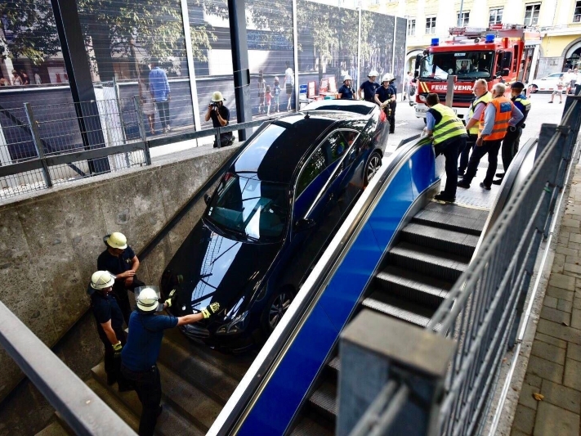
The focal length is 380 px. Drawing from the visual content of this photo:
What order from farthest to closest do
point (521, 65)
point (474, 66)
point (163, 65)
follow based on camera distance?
point (521, 65) > point (474, 66) > point (163, 65)

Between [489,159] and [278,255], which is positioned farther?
[489,159]

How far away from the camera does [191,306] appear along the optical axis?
15.3 feet

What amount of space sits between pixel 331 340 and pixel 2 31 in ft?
25.0

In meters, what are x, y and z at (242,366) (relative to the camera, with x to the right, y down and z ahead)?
(-0.62, 1.91, 4.91)

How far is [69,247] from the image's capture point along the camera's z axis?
527 cm

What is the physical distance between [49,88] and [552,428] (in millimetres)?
8906

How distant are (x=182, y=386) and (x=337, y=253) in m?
2.76

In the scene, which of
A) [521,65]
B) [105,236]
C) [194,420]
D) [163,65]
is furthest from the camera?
[521,65]

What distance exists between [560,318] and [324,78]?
1351 centimetres

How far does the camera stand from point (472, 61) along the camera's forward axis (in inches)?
486

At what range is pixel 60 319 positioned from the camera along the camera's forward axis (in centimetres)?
531

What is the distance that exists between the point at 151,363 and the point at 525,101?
22.8 feet

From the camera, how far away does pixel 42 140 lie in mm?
5518

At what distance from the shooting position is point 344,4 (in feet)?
54.3

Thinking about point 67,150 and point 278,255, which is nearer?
point 278,255

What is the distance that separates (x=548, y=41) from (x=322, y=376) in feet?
136

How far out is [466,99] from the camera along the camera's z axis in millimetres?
12018

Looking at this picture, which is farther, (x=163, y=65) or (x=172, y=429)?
(x=163, y=65)

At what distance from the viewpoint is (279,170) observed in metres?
5.31

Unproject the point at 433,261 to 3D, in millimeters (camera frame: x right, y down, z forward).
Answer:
(1667, 506, 4543)

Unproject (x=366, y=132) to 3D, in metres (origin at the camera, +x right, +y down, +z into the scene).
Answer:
(1.17, -1.32, 6.00)

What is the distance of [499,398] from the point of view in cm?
286
